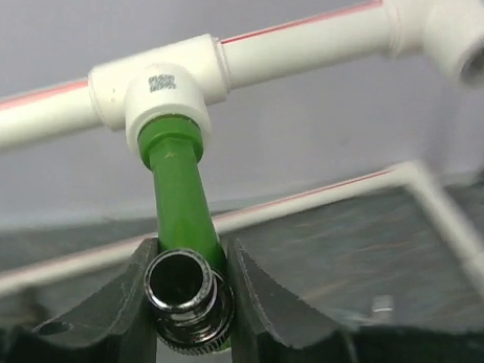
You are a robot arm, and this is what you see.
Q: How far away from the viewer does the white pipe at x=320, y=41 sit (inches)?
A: 7.6 inches
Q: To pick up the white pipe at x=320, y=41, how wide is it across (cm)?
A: 2.3 centimetres
